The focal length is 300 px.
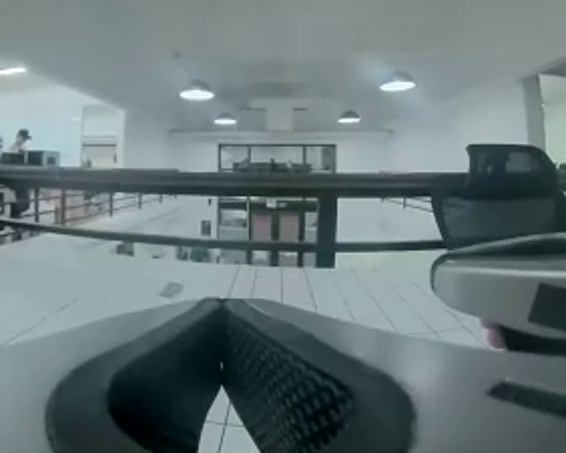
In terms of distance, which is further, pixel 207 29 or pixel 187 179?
pixel 207 29

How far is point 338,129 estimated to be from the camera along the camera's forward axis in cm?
711.5

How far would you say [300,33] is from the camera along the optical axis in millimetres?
4214

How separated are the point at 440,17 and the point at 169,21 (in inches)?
161.55

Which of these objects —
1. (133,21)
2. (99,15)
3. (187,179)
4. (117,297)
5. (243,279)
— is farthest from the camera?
(133,21)

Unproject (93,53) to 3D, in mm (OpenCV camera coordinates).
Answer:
(-2630, -2364, 3215)

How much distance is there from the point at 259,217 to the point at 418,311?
323.22 inches

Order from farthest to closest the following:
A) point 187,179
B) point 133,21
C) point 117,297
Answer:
1. point 133,21
2. point 187,179
3. point 117,297

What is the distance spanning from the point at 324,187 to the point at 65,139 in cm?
478.9

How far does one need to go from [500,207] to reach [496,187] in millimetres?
63

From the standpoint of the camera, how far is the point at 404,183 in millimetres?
969

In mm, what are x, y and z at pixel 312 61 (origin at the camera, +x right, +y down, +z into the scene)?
(638, -3022, 5111)

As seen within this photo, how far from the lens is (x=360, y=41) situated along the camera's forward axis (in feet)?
14.493

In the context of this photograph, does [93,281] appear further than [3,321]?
Yes

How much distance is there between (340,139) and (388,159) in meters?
1.322

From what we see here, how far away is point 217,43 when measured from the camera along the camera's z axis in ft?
14.372

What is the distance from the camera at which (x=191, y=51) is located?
4589 millimetres

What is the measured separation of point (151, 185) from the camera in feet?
3.098

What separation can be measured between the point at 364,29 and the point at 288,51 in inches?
54.48

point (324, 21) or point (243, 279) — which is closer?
point (243, 279)

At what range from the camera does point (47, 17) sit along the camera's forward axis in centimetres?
220.7

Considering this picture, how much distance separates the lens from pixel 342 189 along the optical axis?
975 millimetres

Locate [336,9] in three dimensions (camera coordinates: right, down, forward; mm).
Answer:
(887, -3013, 3624)
